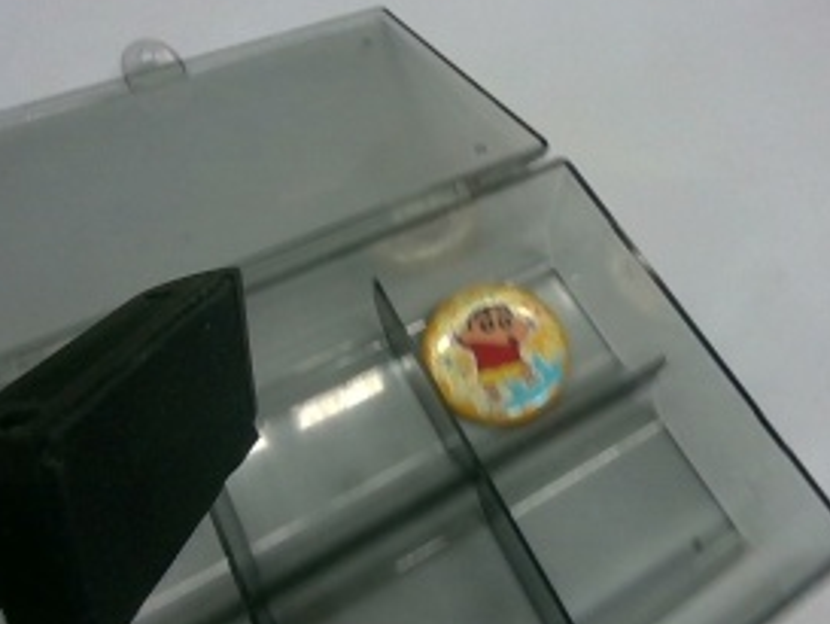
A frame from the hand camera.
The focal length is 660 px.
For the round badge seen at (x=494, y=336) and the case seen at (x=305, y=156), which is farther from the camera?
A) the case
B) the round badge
A
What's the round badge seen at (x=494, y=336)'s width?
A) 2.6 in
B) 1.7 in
B
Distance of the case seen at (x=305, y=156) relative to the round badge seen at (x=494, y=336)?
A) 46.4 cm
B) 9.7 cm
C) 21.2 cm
B
